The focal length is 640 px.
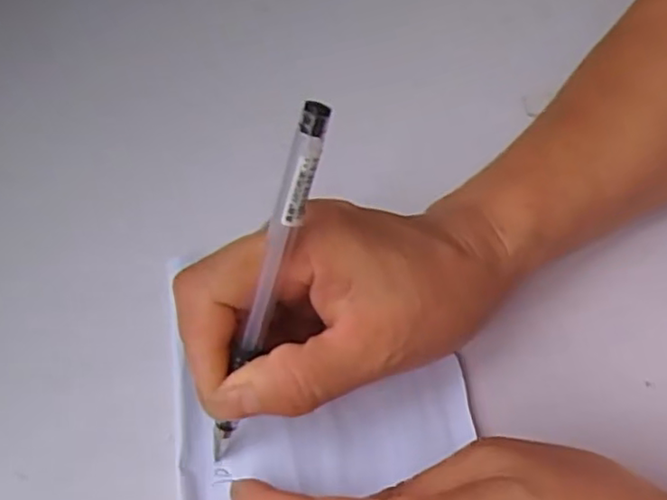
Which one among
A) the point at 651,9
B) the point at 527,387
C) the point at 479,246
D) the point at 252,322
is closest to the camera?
the point at 252,322

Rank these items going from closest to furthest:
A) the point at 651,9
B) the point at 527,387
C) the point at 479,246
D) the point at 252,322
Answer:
the point at 252,322, the point at 479,246, the point at 527,387, the point at 651,9

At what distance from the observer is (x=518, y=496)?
0.172m

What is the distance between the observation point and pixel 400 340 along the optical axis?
21.4cm

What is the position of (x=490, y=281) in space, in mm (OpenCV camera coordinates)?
(59, 12, 239)

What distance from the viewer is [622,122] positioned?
279 millimetres

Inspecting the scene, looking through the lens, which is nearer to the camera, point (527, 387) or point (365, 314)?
point (365, 314)

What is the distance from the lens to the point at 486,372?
0.267m

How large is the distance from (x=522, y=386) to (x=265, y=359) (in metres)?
0.116

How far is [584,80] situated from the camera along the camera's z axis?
12.07 inches

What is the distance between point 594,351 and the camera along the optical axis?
0.276m

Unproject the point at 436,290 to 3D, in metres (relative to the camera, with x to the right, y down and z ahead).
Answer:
(0.036, 0.014, 0.222)

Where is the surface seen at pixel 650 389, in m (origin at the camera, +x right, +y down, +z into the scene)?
(0.133, 0.059, 0.266)

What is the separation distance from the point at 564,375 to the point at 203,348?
15.4cm

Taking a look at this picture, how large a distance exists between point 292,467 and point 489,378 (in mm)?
89

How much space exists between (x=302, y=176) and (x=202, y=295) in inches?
2.08

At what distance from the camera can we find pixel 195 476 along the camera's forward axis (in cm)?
23.7

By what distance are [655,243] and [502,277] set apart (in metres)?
0.116

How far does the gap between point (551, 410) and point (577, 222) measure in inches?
3.09

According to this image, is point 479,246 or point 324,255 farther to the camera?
point 479,246

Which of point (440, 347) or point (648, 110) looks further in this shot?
point (648, 110)

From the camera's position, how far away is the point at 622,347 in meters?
0.278

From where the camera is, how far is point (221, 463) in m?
0.239
